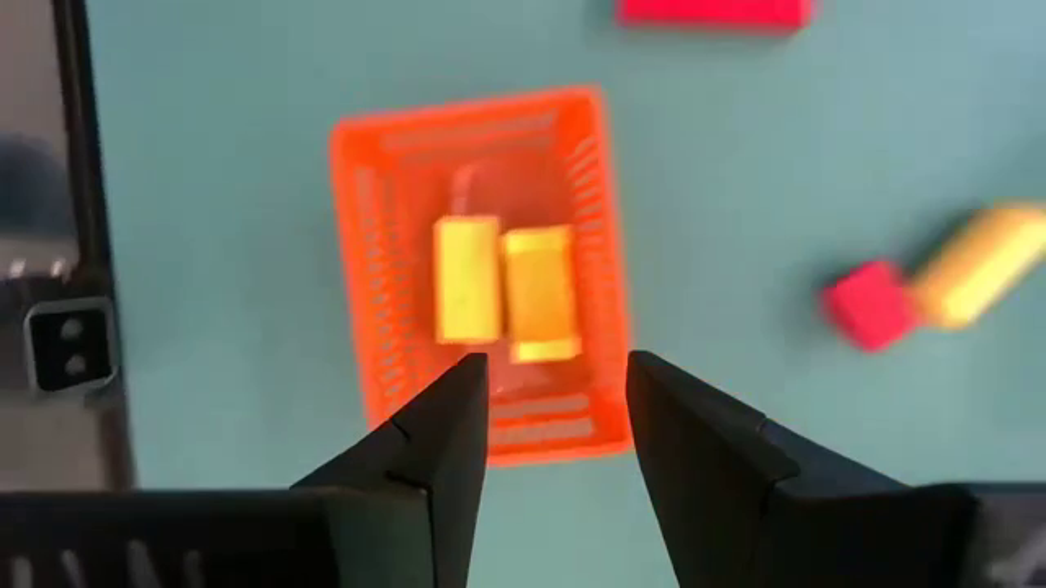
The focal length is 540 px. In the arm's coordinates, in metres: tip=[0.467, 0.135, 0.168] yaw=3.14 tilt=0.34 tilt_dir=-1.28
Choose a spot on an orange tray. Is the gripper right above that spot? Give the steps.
Orange tray: at (383, 270)
Going straight down, the gripper lands at: (574, 324)
Offset right in the picture ≈ -0.089 m
Offset up in the picture ≈ 0.025 m
Picture right, in the arm's axes = (cos(yaw), sin(yaw)) = (cos(3.14), sin(3.14)) = (-1.000, 0.002)
Picture up, in the arm's axes = (-sin(yaw), cos(yaw)) = (-0.002, -1.000)
Move = offset right × picture right + offset up × picture up = -0.089 × (-1.000, 0.002) + 0.025 × (-0.002, -1.000) = (0.089, -0.025) m
New position = tip + move = (0.467, 0.135) + (0.089, -0.025) = (0.556, 0.110) m
Distance to move = √(0.089² + (-0.025)²) = 0.092 m
Lined up (within 0.02 m)? 0.092 ≥ 0.02, so no
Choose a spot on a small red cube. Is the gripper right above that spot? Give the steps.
Small red cube: at (867, 306)
Going straight down, the gripper lands at: (574, 324)
Offset right in the picture ≈ 0.139 m
Offset up in the picture ≈ 0.008 m
Picture right, in the arm's axes = (cos(yaw), sin(yaw)) = (cos(3.14), sin(3.14)) = (-1.000, 0.002)
Picture up, in the arm's axes = (-sin(yaw), cos(yaw)) = (-0.002, -1.000)
Move = offset right × picture right + offset up × picture up = 0.139 × (-1.000, 0.002) + 0.008 × (-0.002, -1.000) = (-0.139, -0.008) m
New position = tip + move = (0.467, 0.135) + (-0.139, -0.008) = (0.328, 0.127) m
Distance to move = √((-0.139)² + (-0.008)²) = 0.139 m
Lined up (within 0.02 m)? 0.139 ≥ 0.02, so no
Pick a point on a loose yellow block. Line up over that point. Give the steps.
Loose yellow block: at (981, 263)
Going straight down, the gripper lands at: (574, 324)
Offset right in the picture ≈ 0.186 m
Offset up in the picture ≈ 0.028 m
Picture right, in the arm's axes = (cos(yaw), sin(yaw)) = (cos(3.14), sin(3.14)) = (-1.000, 0.002)
Picture up, in the arm's axes = (-sin(yaw), cos(yaw)) = (-0.002, -1.000)
Move = offset right × picture right + offset up × picture up = 0.186 × (-1.000, 0.002) + 0.028 × (-0.002, -1.000) = (-0.186, -0.028) m
New position = tip + move = (0.467, 0.135) + (-0.186, -0.028) = (0.281, 0.107) m
Distance to move = √((-0.186)² + (-0.028)²) = 0.188 m
Already lined up (within 0.02 m)? 0.188 ≥ 0.02, so no
